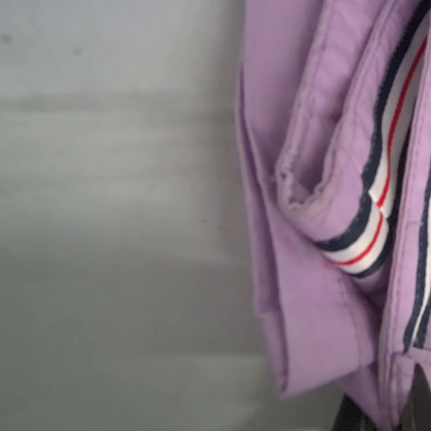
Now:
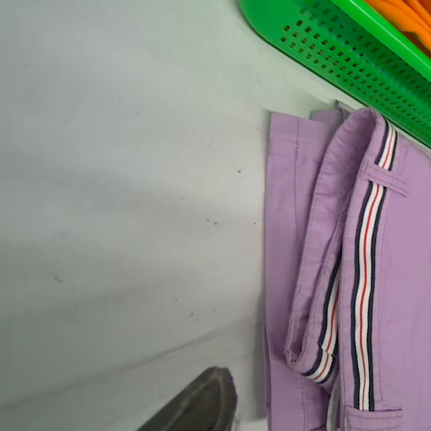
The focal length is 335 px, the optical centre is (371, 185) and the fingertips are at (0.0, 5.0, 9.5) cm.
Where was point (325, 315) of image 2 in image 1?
[378, 127]
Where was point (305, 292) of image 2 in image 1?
[336, 59]
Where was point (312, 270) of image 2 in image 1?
[353, 21]
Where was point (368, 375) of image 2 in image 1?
out of view
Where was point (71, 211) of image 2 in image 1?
out of view
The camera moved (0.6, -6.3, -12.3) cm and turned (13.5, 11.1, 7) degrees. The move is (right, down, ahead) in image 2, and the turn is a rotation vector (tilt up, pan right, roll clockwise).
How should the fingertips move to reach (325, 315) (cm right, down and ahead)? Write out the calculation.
Match in image 1: (378, 127)
Lens distortion: small, but non-square pixels can throw off triangulation
Depth ≈ 20.1 cm
Right of the camera ≈ -2.8 cm
Down from the camera ≈ 7.3 cm
Offset = (right, down, depth) − fingertips = (-2.8, 7.3, 20.1) − (0.0, 5.0, 9.5) = (-2.8, 2.3, 10.6) cm
Is that point where the fingertips would close? no
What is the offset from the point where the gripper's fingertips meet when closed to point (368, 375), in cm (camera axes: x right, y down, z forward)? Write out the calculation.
Match in image 1: out of view, so can't triangulate
Depth ≈ 20.0 cm
Right of the camera ≈ -0.2 cm
Down from the camera ≈ 10.6 cm
Offset = (right, down, depth) − fingertips = (-0.2, 10.6, 20.0) − (0.0, 5.0, 9.5) = (-0.2, 5.6, 10.5) cm
Is that point where the fingertips would close? no
